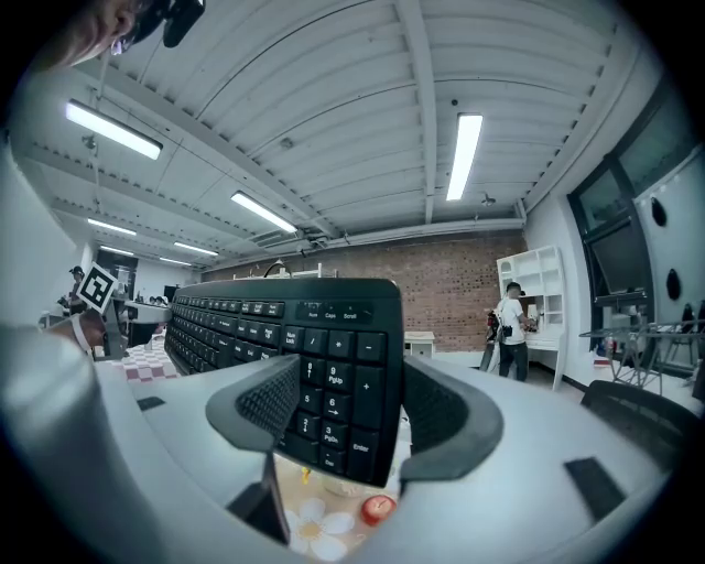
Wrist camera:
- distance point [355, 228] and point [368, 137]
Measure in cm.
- 222.0 centimetres
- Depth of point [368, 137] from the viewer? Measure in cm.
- 145.0 centimetres
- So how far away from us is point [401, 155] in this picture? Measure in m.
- 1.671 metres
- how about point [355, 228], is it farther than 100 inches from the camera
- yes
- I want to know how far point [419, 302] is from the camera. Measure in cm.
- 295.2 centimetres
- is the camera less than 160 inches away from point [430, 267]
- yes
